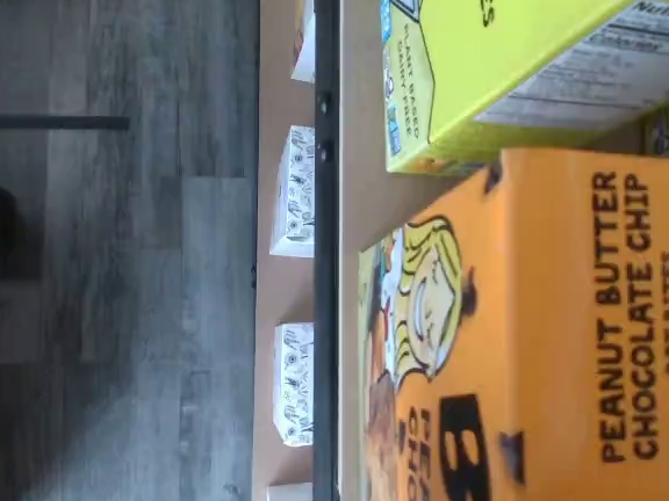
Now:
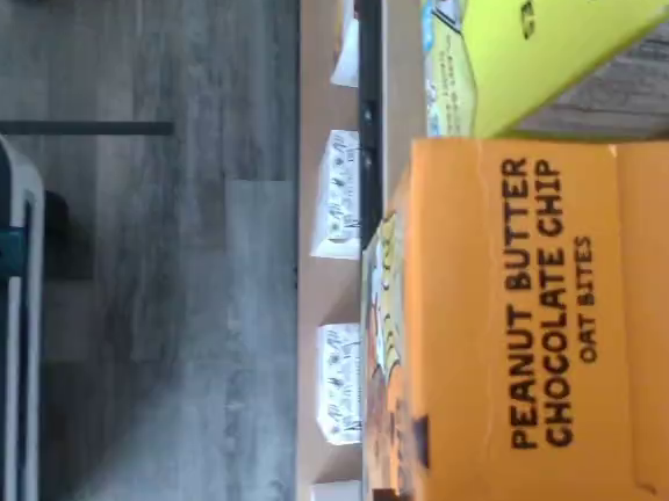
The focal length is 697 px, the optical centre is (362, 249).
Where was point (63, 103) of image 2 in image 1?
[12, 95]
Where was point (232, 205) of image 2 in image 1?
[189, 203]
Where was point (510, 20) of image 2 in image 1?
[469, 7]
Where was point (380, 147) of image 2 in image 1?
[336, 142]
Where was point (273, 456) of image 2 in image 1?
[228, 459]
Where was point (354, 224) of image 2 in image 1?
[312, 222]
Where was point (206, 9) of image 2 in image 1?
[163, 2]
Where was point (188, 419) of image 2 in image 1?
[141, 422]
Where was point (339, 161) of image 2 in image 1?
[298, 158]
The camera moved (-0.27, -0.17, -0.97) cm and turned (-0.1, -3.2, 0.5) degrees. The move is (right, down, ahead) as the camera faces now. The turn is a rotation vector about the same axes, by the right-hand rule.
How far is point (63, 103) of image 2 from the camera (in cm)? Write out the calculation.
Match in image 1: (12, 95)
Lens distortion: small
With the camera's turn undone = (12, 95) rotated by (0.1, 3.2, -0.5) degrees = (58, 101)
Disparity in x = 58 - 63 = -5 px, too small to triangulate
Depth: about 97.5 cm
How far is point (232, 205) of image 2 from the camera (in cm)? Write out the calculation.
Match in image 1: (189, 203)
Lens distortion: small
With the camera's turn undone = (189, 203) rotated by (0.1, 3.2, -0.5) degrees = (229, 204)
Disparity in x = 229 - 232 = -3 px, too small to triangulate
Depth: about 99.2 cm
